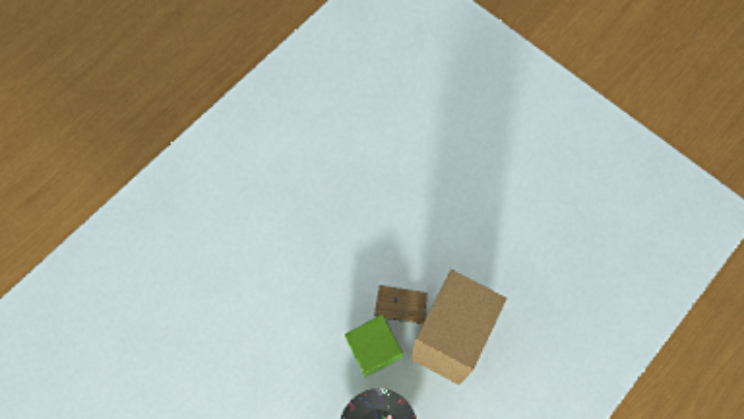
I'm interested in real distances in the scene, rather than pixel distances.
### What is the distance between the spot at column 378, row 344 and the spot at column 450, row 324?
16.1 cm.

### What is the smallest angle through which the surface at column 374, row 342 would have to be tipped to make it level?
0°.

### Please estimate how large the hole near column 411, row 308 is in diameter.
2.3 cm.

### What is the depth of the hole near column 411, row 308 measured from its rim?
0.3 cm.

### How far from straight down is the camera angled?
18°.

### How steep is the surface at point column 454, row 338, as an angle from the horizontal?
0°.

